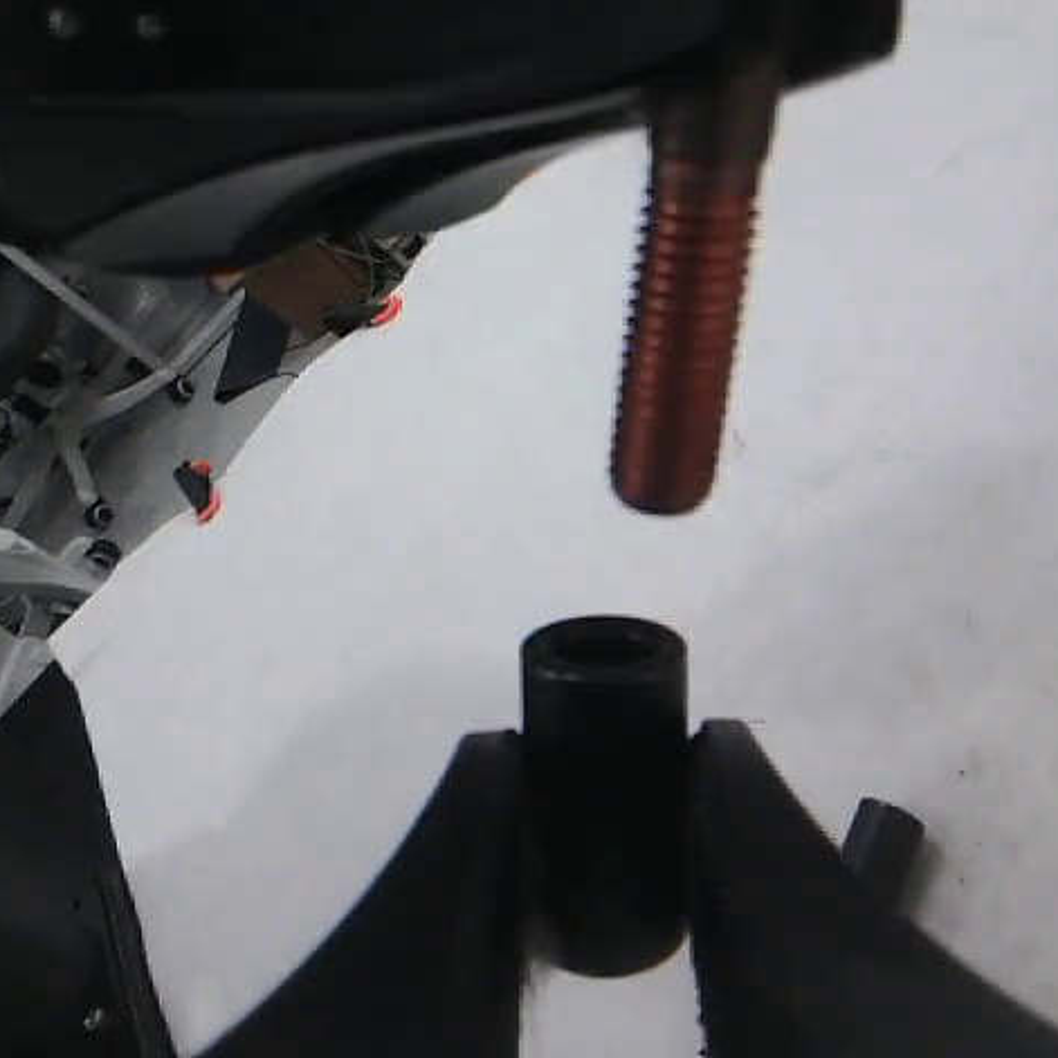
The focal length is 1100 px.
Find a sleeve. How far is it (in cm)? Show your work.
Pixel: (603, 722)
Edge pixels: (605, 616), (605, 976)
Size in pixels = 976 - 616 = 360 px
True size ≈ 3.6 cm
Distance from the camera = focal length * true size / size in pixels = 1100 * 3.6 / 360 = 11.0 cm
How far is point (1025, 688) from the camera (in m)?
0.292
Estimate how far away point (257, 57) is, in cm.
10.1
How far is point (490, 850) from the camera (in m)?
0.096
